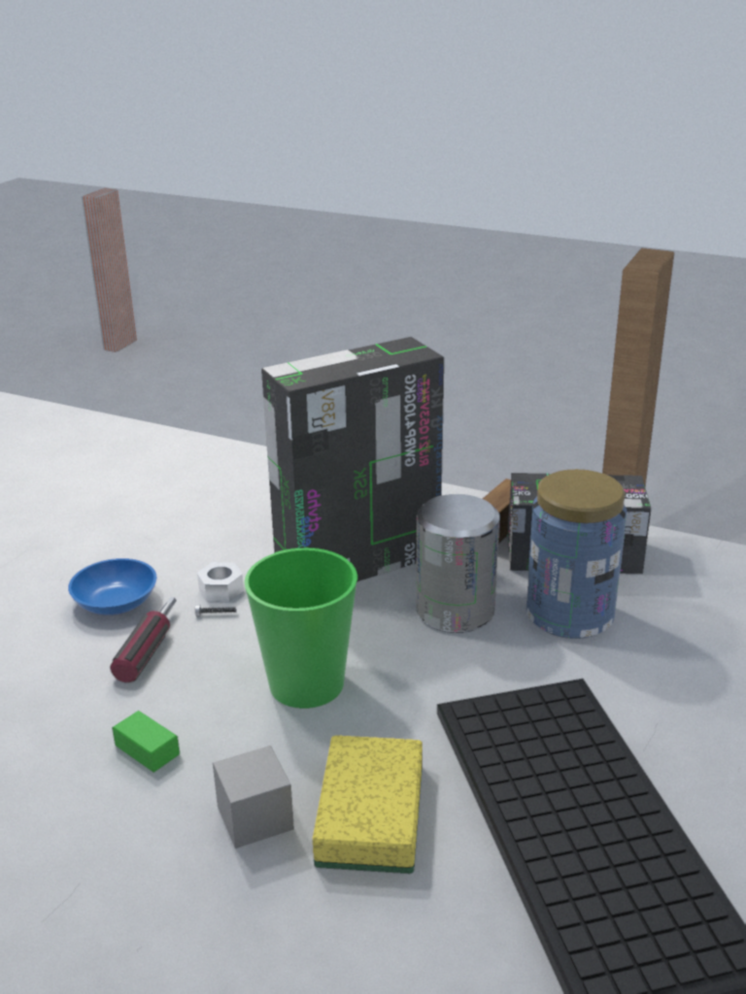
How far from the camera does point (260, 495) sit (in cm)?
123.6

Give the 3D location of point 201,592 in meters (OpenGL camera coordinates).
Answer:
(-0.167, -0.093, -1.065)

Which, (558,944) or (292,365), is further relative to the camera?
(292,365)

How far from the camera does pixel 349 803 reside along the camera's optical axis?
78.4cm

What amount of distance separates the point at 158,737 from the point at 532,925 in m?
0.32

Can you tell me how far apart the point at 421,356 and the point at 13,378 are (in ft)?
10.67

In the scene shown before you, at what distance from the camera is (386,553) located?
1082 millimetres

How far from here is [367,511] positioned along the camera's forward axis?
1047 mm

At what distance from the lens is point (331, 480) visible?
101.1 cm

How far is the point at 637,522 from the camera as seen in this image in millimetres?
1056

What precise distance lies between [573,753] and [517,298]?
3953mm

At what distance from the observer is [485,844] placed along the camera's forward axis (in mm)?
784

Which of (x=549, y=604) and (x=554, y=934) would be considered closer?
(x=554, y=934)

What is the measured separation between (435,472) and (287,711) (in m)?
0.29

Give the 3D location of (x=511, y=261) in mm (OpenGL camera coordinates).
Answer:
(643, 1095, -5079)

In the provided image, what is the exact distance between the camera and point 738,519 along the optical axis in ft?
9.89
